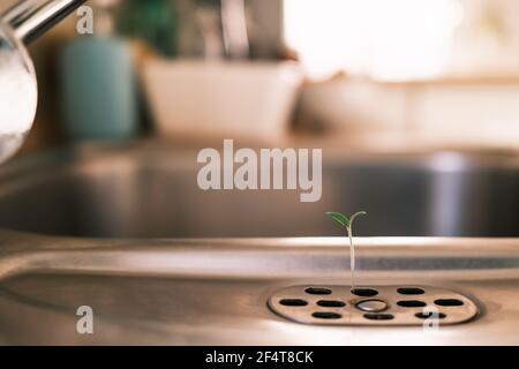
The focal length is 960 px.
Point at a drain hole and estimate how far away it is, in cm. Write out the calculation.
Pixel: (326, 315)
Edges: (311, 315), (341, 316)
Span in pixels = √((341 - 311)² + (316 - 315)²) = 30 px
Actual span ≈ 1.3 cm
Distance = focal length · actual span / span in pixels = 960 · 1.3 / 30 = 41.6 cm
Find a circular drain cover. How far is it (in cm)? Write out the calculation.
Pixel: (373, 305)
Edges: (269, 302), (476, 307)
Span in pixels = √((476 - 269)² + (307 - 302)²) = 207 px
Actual span ≈ 9.2 cm
Distance = focal length · actual span / span in pixels = 960 · 9.2 / 207 = 42.7 cm
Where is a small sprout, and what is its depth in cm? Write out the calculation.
Pixel: (350, 231)
Edges: (345, 216), (354, 287)
Span in pixels = √((354 - 345)² + (287 - 216)²) = 72 px
Actual span ≈ 3.4 cm
Distance = focal length · actual span / span in pixels = 960 · 3.4 / 72 = 45.3 cm
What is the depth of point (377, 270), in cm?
47.3
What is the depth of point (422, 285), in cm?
45.9
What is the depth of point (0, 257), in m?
0.472
